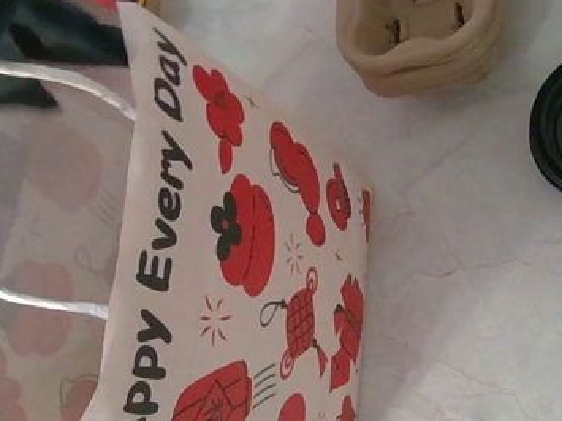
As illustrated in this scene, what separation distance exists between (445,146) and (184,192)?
25.9cm

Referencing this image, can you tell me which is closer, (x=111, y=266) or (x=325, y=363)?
(x=325, y=363)

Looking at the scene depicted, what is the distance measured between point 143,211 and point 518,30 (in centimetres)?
33.9

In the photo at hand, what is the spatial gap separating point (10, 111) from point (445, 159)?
11.34 inches

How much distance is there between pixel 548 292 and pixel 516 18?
202 millimetres

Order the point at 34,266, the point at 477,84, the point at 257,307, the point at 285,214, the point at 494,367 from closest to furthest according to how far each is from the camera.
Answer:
the point at 257,307 → the point at 285,214 → the point at 34,266 → the point at 494,367 → the point at 477,84

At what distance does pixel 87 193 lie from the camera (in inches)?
15.17

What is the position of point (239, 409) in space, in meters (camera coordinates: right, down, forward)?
(-0.019, 0.093, 0.286)

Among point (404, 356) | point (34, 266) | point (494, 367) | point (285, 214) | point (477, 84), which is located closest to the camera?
point (285, 214)

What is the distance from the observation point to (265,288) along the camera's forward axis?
0.998 ft

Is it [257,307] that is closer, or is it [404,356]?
[257,307]

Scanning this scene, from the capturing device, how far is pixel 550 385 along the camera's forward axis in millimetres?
372

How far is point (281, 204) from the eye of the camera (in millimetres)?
330

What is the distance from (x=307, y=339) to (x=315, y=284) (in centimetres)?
3.2

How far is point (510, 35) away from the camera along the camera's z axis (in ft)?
1.489

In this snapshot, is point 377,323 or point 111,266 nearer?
point 111,266

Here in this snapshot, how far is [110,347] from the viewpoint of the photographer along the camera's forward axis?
0.697ft

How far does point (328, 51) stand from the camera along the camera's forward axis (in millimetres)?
538

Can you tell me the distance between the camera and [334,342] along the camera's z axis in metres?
0.383

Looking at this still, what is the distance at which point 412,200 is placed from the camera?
0.456 meters

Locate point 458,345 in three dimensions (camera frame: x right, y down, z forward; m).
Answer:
(0.118, 0.090, 0.408)

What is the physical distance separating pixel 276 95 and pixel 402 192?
0.157 metres

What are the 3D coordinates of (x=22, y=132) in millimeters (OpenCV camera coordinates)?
(-142, -43, 346)
